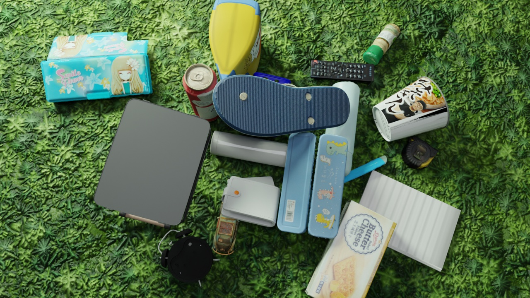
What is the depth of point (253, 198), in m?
0.78
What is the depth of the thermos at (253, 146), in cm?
82.8
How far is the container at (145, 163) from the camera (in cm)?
75.6
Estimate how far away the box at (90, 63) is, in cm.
86.0
